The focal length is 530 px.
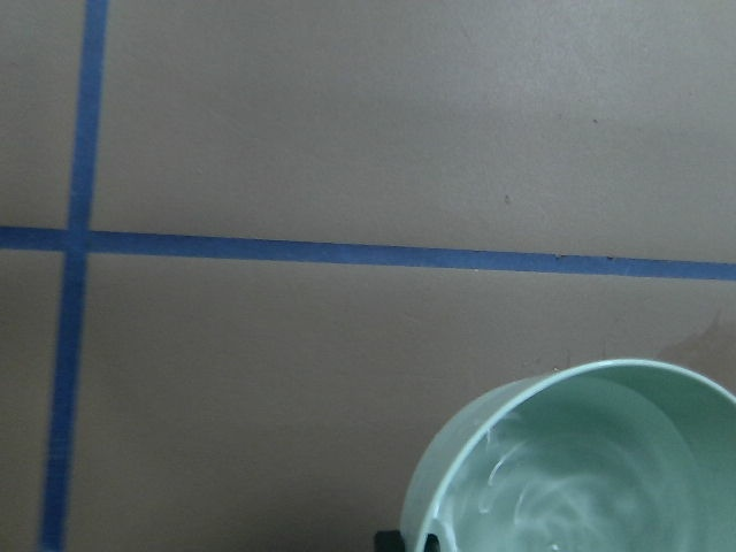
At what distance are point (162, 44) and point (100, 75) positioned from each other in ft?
0.103

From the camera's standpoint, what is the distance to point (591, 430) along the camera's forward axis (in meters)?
0.201

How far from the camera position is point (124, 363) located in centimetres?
23.4

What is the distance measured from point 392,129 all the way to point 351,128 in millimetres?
21

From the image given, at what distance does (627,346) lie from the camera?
0.936 ft

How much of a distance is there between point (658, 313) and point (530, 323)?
76mm

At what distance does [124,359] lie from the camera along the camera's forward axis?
0.769 feet

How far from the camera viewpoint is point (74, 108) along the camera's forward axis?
0.784 ft

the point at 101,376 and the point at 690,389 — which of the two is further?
the point at 101,376

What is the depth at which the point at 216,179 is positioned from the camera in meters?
0.249

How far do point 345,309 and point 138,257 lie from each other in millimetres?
97

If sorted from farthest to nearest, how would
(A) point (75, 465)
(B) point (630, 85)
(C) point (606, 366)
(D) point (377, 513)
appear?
(B) point (630, 85), (D) point (377, 513), (A) point (75, 465), (C) point (606, 366)

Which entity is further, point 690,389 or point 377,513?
point 377,513

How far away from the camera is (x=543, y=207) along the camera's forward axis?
282 mm

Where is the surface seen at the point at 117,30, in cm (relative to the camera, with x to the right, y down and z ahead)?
(-11.5, -11.5, 24.5)

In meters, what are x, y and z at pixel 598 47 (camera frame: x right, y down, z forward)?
(0.128, -0.129, 0.298)

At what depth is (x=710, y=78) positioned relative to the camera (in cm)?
31.2

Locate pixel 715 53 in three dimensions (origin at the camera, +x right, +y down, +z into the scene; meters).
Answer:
(0.205, -0.134, 0.314)

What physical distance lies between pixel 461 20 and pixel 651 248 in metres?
0.161

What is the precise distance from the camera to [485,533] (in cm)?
20.3

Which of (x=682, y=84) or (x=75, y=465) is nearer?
(x=75, y=465)

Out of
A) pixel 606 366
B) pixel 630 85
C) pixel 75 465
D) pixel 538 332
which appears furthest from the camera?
pixel 630 85

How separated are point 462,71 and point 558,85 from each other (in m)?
0.055
